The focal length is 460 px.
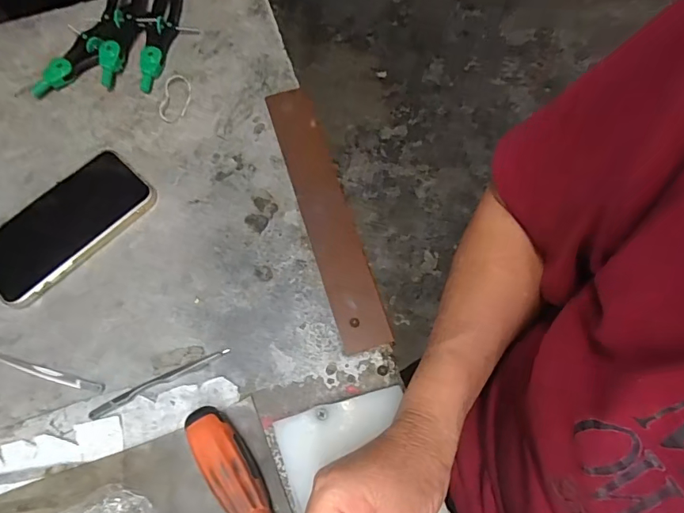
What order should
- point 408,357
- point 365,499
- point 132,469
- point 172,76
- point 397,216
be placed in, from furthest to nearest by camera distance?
point 397,216
point 408,357
point 172,76
point 132,469
point 365,499

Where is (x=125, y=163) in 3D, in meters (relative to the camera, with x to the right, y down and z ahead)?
(-0.194, -0.080, 0.418)

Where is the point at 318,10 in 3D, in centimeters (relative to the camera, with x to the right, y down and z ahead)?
(-7.0, -69.7, 141.7)

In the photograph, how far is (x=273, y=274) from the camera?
36.7cm

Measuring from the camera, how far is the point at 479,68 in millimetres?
1307

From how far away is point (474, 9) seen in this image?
1376mm

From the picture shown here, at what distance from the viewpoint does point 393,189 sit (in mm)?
1159

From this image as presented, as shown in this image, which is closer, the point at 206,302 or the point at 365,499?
the point at 365,499

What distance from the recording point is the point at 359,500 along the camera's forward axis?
0.219 metres

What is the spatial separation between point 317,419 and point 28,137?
380mm

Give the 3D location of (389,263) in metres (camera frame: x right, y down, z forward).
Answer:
(0.111, 0.021, 1.079)

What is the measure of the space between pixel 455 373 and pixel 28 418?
0.311 meters

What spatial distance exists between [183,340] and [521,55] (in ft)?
4.253

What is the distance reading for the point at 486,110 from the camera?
1270 mm

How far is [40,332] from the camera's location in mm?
354

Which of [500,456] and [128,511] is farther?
[500,456]

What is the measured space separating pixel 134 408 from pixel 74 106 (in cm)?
30.2

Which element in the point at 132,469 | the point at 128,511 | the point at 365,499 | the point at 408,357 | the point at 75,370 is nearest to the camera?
the point at 365,499

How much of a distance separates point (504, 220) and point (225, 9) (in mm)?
377

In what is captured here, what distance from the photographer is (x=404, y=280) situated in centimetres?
105.2

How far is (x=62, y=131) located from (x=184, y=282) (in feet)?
0.668

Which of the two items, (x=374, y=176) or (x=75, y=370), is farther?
(x=374, y=176)

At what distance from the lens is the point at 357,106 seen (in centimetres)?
132.3
